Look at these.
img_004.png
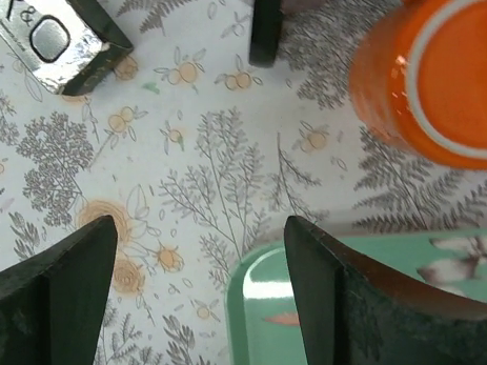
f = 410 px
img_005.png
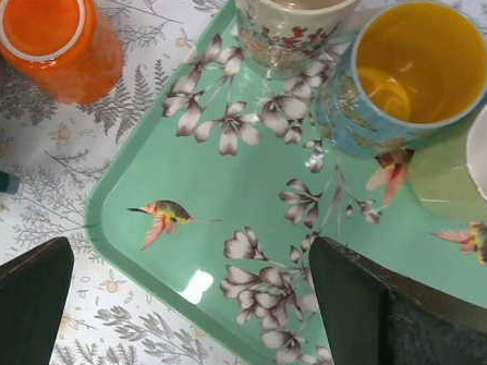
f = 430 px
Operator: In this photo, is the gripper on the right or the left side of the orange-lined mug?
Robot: right
